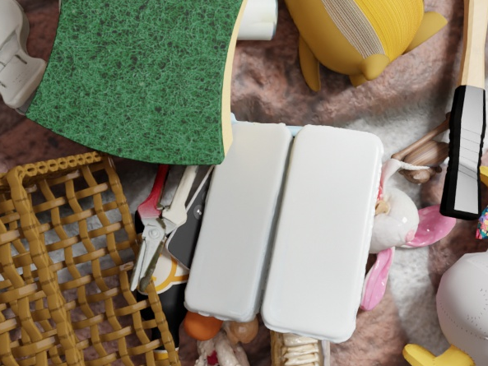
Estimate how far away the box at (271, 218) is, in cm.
75.2
